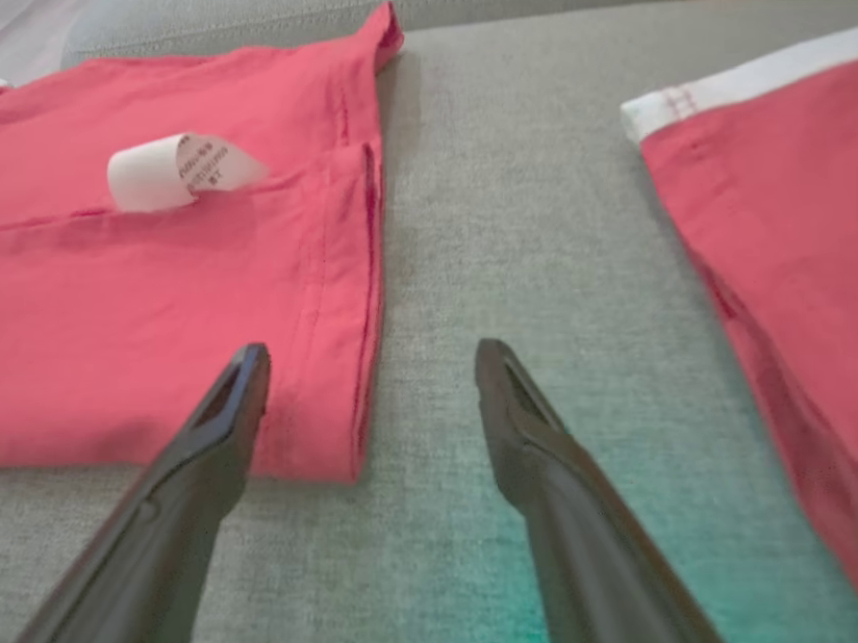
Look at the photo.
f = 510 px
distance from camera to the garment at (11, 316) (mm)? That's 151 mm.
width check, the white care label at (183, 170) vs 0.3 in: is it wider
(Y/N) Y
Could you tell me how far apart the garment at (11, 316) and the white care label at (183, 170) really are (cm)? I get 6.8 cm.
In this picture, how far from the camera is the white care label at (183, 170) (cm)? Roughly 15.2 cm.
